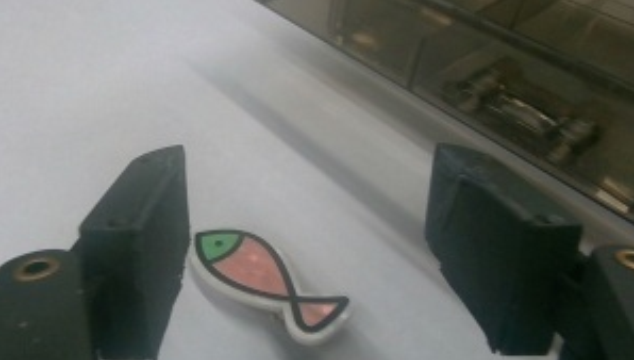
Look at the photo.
Input: Give the depth of the fish token at (267, 280) relative to the camera. Use centimeters. Digits only.
Output: 13.1
Input: How far back from the lens is point (228, 252) (centimeters)? Digits only.
Output: 13.8
Input: Please report the distance between the lens and point (384, 324). Use centimeters. Digits only.
Output: 13.6
Input: From the camera's point of view, which is nearer: point (456, 101) or point (403, 124)?
Output: point (456, 101)
